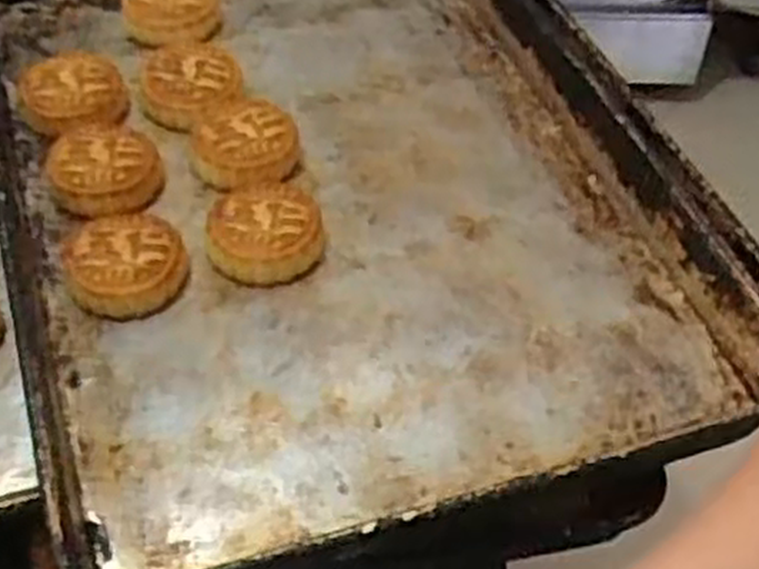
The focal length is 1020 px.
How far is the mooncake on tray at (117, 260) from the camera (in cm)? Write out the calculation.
Opposite edges: (62, 264), (189, 264)
True size ≈ 8.0 cm
Apparent size = 189 − 62 = 127 px
Distance from the camera = focal length × true size ÷ apparent size = 1020 × 8.0 ÷ 127 = 64.3 cm
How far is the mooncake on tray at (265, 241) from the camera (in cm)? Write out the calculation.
Opposite edges: (206, 234), (325, 235)
True size ≈ 7.8 cm
Apparent size = √((325 − 206)² + (235 − 234)²) = 119 px
Distance from the camera = focal length × true size ÷ apparent size = 1020 × 7.8 ÷ 119 = 66.9 cm
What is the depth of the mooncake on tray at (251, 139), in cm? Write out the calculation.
Opposite edges: (189, 144), (300, 144)
True size ≈ 7.8 cm
Apparent size = 300 − 189 = 111 px
Distance from the camera = focal length × true size ÷ apparent size = 1020 × 7.8 ÷ 111 = 71.7 cm
